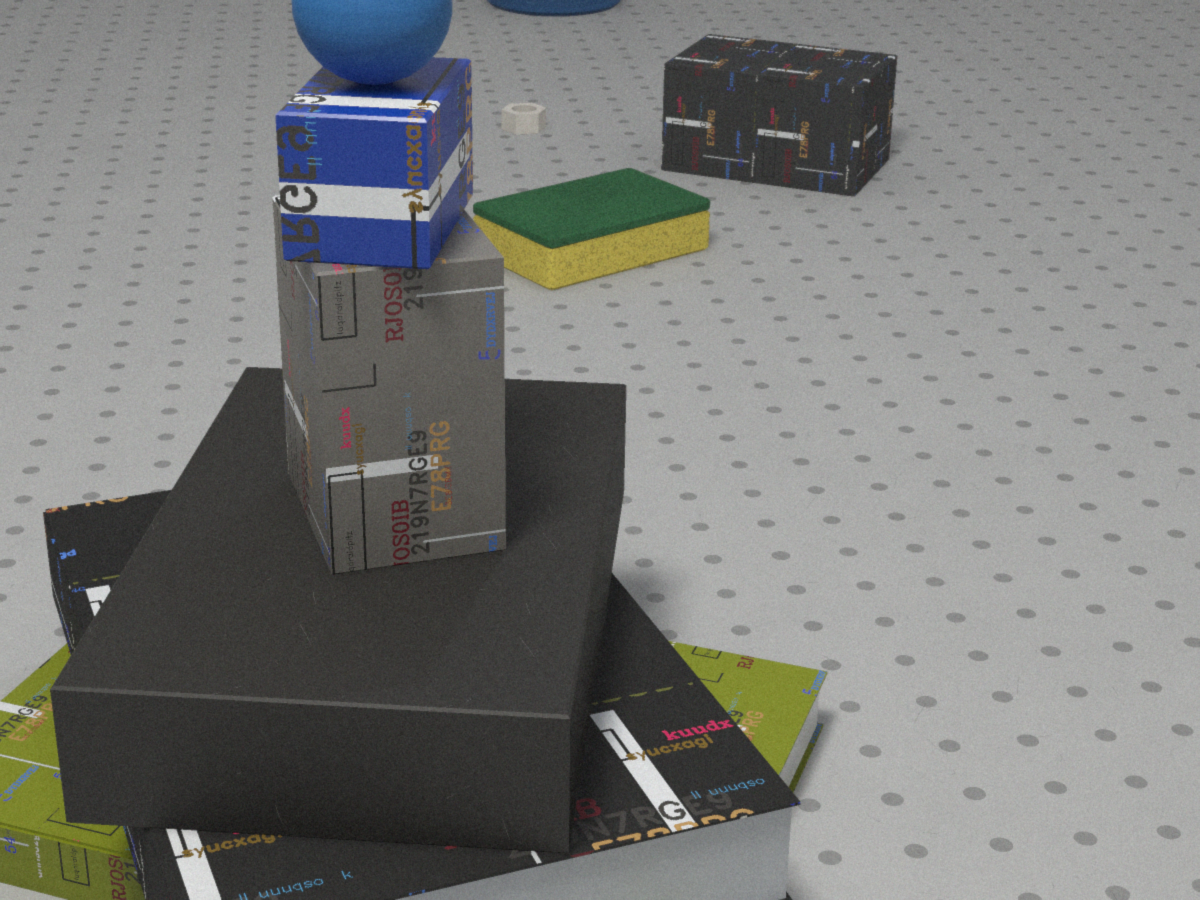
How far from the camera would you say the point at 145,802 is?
20.63 inches

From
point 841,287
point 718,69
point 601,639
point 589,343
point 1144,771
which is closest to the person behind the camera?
point 601,639

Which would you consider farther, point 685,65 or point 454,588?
point 685,65

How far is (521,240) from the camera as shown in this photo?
105.1 centimetres

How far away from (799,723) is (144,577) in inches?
8.43

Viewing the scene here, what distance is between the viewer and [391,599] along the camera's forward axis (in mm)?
553

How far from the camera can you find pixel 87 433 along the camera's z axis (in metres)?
0.88

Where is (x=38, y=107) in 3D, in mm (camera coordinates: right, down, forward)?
(-377, -230, 1337)

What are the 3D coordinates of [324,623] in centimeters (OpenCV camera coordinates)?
(-7.5, 4.7, 54.1)

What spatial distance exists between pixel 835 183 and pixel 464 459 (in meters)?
0.68

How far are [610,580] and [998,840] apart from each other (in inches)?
5.80

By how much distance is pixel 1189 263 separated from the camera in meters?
1.10

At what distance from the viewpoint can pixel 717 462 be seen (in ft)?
2.83

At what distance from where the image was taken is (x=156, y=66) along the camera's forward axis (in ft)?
4.71

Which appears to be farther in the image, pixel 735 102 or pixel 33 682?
pixel 735 102

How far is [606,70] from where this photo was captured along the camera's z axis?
144.4 centimetres

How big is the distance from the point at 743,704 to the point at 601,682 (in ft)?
0.24
